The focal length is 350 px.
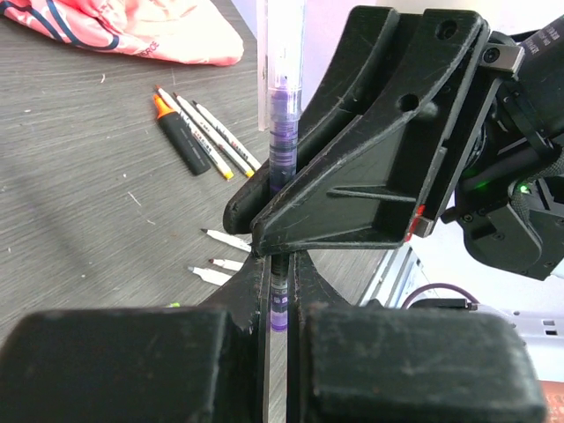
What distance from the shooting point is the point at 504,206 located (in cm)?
20.9

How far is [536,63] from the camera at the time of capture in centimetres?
17.9

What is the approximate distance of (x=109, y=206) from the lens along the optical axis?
30.4 centimetres

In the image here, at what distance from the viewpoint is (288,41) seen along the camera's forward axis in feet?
0.332

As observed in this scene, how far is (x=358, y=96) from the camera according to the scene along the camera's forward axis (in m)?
0.154

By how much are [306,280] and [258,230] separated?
2.6cm

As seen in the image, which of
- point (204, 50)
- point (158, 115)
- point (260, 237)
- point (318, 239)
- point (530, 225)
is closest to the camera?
point (260, 237)

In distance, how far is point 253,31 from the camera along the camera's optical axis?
604 mm

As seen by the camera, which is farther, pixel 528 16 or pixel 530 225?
pixel 528 16

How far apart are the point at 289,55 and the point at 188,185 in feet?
0.948

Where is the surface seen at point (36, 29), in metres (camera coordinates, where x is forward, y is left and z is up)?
(0.304, 0.219, 0.163)

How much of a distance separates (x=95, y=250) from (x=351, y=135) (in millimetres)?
240

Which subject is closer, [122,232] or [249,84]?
[122,232]

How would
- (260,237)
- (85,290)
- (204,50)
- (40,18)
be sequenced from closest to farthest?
(260,237)
(85,290)
(40,18)
(204,50)

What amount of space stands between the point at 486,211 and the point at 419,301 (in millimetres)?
209

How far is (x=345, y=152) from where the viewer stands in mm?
128

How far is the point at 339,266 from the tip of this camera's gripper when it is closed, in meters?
0.366

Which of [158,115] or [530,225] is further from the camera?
[158,115]

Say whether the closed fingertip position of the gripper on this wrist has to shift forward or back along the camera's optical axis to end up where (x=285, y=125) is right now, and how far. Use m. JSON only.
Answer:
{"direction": "back", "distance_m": 0.035}

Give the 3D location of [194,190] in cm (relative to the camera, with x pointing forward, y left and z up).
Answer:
(37.5, 9.6, 2.4)

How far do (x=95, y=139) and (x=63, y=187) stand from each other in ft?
0.198

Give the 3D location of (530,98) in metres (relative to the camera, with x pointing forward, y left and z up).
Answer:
(0.187, -0.135, 0.063)

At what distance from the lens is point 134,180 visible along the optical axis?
1.086 ft

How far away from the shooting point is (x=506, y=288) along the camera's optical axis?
0.622 metres

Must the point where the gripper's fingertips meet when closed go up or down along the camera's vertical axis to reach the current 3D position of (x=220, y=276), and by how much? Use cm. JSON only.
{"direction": "down", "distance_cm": 4.7}

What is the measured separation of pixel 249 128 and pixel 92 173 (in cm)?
23.4

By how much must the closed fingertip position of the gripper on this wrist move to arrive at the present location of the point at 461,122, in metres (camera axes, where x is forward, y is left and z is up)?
(0.006, -0.083, 0.058)
